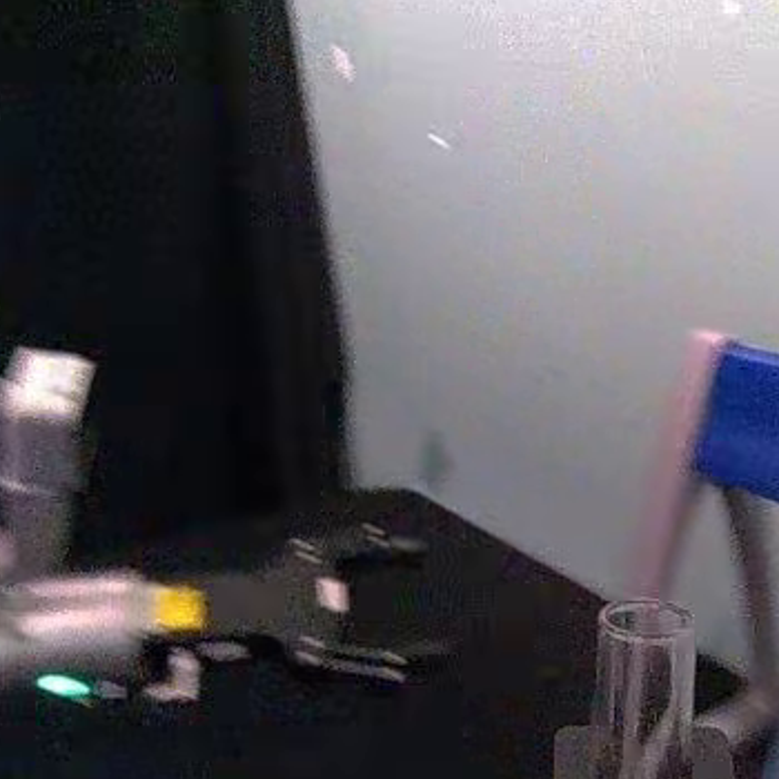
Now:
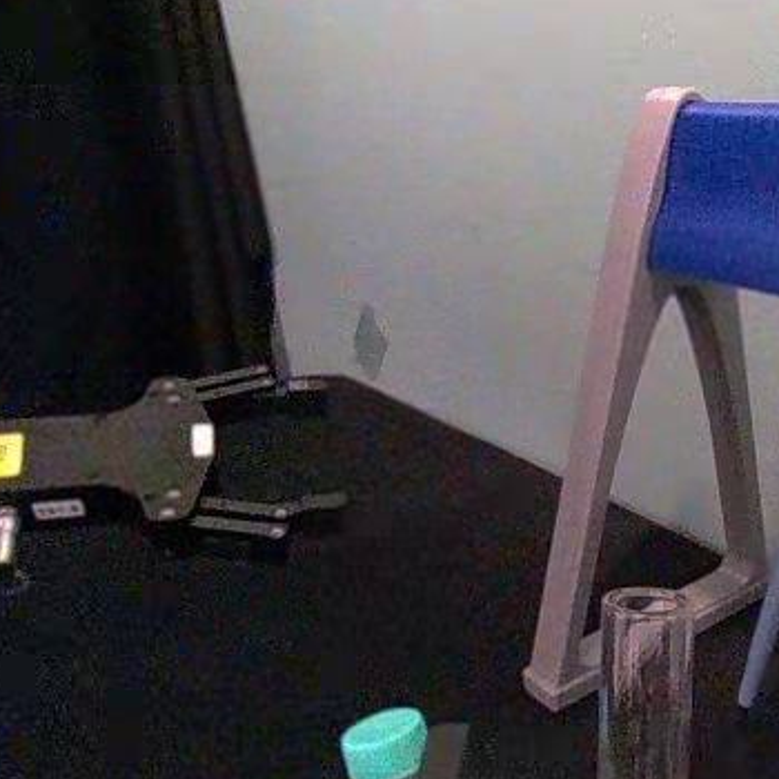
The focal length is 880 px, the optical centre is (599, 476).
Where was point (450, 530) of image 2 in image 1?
[511, 649]
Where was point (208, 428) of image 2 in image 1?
[340, 584]
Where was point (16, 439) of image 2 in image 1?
[196, 596]
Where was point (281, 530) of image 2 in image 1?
[401, 675]
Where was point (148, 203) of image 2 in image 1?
[245, 330]
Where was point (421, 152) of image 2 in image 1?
[495, 311]
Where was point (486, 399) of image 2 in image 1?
[542, 524]
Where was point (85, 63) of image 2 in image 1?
[203, 214]
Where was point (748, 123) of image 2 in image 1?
[776, 372]
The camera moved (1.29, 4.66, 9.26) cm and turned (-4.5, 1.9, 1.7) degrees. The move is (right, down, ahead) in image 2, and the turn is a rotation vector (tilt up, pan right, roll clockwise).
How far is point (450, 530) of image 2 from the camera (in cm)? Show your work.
In image 1: (511, 649)
Lens distortion: small
Without the rotation = (511, 649) rotated by (4.5, -1.9, -1.7) degrees = (487, 582)
Shift in y = 582 - 530 = 52 px
Pixels from centre = 582 - 476 = 106 px
Depth = (focal length · move down - pixels from centre · move ahead) / shift = (880 · 4.66 - 106 · 9.26) / 52 = (4100.8 - 981.56) / 52 = 3119.24 / 52 = 60.0 cm
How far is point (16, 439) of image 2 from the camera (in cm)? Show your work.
In image 1: (196, 596)
Lens distortion: small
Without the rotation = (196, 596) rotated by (4.5, -1.9, -1.7) degrees = (166, 540)
Shift in x = 166 - 16 = 150 px
Pixels from centre = 166 - 599 = -433 px
Depth = (focal length · move right - pixels from centre · move ahead) / shift = (880 · 1.29 - (-433) · 9.26) / 150 = (1135.2 - (-4009.58)) / 150 = 5144.78 / 150 = 34.3 cm
